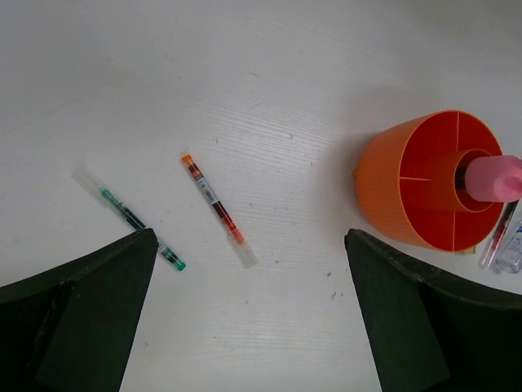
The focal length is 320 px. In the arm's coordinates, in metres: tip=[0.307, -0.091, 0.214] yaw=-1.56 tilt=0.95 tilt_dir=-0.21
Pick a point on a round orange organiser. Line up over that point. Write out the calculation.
Round orange organiser: at (412, 200)
Going straight down, the gripper lands at: (201, 221)
Gap right in the image ≈ 0.220 m
Gap up in the image ≈ 0.022 m
Image right, in the arm's axes = (cos(yaw), sin(yaw)) = (cos(-1.56), sin(-1.56)) = (0.011, -1.000)
Image up, in the arm's axes = (-sin(yaw), cos(yaw)) = (1.000, 0.011)
Move = gap right · image right + gap up · image up = 0.220 · (0.011, -1.000) + 0.022 · (1.000, 0.011) = (0.024, -0.220) m
Goal = tip + move = (0.307, -0.091) + (0.024, -0.220) = (0.331, -0.311) m
Length of the move = √(0.024² + (-0.220)²) = 0.221 m
Lined up before moving (within 0.02 m)? 0.221 ≥ 0.02, so no
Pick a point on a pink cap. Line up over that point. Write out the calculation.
Pink cap: at (493, 177)
Going straight down, the gripper lands at: (201, 221)
Gap right in the image ≈ 0.230 m
Gap up in the image ≈ 0.039 m
Image right, in the arm's axes = (cos(yaw), sin(yaw)) = (cos(-1.56), sin(-1.56)) = (0.011, -1.000)
Image up, in the arm's axes = (-sin(yaw), cos(yaw)) = (1.000, 0.011)
Move = gap right · image right + gap up · image up = 0.230 · (0.011, -1.000) + 0.039 · (1.000, 0.011) = (0.042, -0.230) m
Goal = tip + move = (0.307, -0.091) + (0.042, -0.230) = (0.349, -0.321) m
Length of the move = √(0.042² + (-0.230)²) = 0.234 m
Lined up before moving (within 0.02 m)? 0.234 ≥ 0.02, so no
